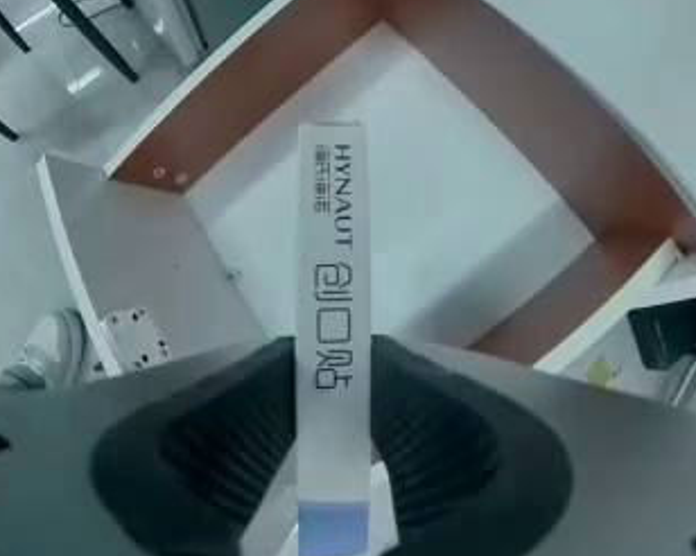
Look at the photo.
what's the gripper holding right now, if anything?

a slim white box with a blue end

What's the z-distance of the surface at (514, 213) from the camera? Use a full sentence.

In camera coordinates, the surface at (514, 213) has a depth of 25.9 centimetres.

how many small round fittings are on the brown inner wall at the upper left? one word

two

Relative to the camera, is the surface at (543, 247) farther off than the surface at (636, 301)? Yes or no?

Yes.

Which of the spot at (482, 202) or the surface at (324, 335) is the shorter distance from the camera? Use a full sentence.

Comparing the spot at (482, 202) and the surface at (324, 335), the smaller distance from the camera belongs to the surface at (324, 335).

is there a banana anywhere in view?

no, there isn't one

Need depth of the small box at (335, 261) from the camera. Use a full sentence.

In this image, the depth of the small box at (335, 261) is roughly 10.6 centimetres.

